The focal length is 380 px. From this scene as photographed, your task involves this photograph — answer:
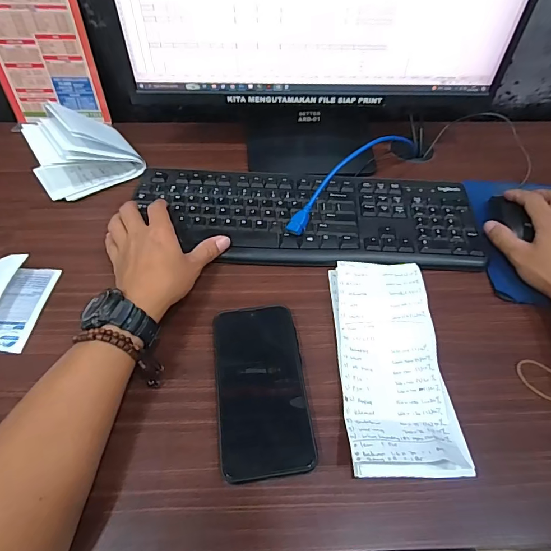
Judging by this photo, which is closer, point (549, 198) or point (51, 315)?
point (51, 315)

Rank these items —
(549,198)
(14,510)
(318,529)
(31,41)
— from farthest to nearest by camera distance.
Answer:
(31,41)
(549,198)
(318,529)
(14,510)

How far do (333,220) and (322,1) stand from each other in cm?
25.1

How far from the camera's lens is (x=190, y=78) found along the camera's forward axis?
0.515m

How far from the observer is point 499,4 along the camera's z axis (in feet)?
1.513

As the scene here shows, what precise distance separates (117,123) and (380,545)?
0.679 metres

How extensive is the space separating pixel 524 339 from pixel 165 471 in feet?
1.225

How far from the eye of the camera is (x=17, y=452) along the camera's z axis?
25.4cm

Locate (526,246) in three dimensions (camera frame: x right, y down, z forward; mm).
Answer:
(274, -31, 419)

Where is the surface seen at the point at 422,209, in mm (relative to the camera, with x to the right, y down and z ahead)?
(188, -83, 491)

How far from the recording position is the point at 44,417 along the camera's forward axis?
0.889ft

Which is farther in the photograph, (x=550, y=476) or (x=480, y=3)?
(x=480, y=3)

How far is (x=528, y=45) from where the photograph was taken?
0.598 m

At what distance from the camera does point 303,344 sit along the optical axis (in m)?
0.392

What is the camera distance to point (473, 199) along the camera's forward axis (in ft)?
1.686

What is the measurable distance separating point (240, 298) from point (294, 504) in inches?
8.32

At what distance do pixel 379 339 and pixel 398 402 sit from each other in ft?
0.207

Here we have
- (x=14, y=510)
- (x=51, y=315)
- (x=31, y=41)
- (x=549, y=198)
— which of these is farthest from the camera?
(x=31, y=41)

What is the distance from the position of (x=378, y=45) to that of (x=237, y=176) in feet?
0.792

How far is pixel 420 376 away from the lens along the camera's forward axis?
35.8 cm

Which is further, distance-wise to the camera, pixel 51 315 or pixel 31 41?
pixel 31 41

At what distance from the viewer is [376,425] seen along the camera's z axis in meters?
0.326

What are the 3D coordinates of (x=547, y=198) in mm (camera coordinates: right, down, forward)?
(322, -91, 455)
